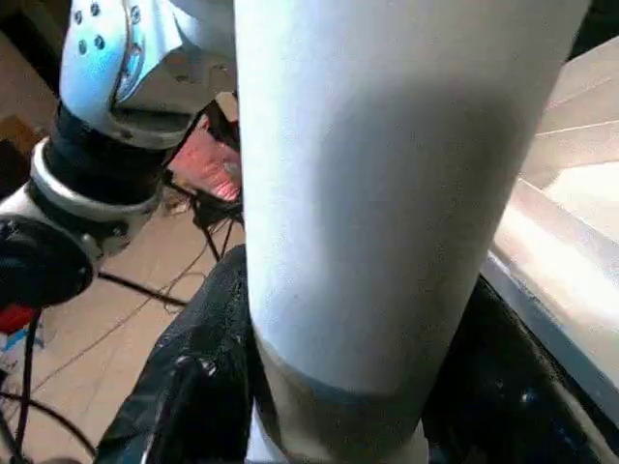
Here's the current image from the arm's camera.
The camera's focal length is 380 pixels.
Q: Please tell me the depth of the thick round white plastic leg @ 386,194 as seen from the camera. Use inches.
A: 1.9 in from the camera.
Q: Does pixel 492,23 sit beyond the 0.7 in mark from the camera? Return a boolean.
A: true
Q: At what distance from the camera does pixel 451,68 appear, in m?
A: I'd say 0.040 m.
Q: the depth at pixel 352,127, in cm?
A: Maybe 4.4 cm.
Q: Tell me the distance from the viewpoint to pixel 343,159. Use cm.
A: About 4.6 cm from the camera.
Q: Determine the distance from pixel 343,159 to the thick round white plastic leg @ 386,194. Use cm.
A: Close to 0.7 cm.
